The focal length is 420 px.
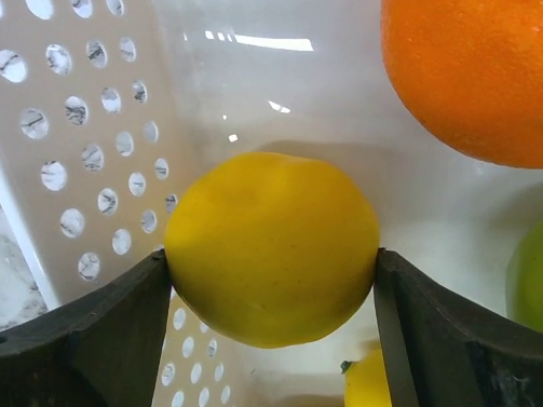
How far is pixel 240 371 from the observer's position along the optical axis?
0.222 meters

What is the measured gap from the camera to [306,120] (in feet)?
0.538

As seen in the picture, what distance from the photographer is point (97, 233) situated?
0.450 ft

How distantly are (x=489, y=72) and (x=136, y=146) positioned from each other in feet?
0.385

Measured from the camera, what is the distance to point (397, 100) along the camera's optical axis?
15.1 centimetres

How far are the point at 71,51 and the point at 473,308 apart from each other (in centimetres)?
13.0

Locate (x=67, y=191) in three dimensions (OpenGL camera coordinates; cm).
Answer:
(-5.9, 0.3, -12.7)

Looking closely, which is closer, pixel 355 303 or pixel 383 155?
pixel 355 303

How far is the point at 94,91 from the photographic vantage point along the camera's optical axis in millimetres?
137

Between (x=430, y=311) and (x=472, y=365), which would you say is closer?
(x=472, y=365)

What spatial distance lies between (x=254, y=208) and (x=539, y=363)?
0.294 feet

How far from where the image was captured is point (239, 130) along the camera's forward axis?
174 mm

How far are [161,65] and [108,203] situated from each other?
6.1 centimetres

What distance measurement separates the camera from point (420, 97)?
0.096 metres

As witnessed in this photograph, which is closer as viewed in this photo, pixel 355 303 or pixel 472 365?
pixel 472 365

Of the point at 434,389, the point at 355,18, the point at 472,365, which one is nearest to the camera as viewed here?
the point at 472,365

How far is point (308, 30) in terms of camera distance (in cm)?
15.1

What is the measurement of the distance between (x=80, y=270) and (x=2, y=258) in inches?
6.28

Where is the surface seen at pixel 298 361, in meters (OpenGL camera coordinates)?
(0.014, -0.080, -0.214)

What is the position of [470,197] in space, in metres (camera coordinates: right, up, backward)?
(0.075, 0.002, -0.156)

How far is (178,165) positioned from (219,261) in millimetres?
66

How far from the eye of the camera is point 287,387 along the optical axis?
0.734 ft

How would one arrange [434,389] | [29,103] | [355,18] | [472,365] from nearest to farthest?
1. [472,365]
2. [434,389]
3. [29,103]
4. [355,18]
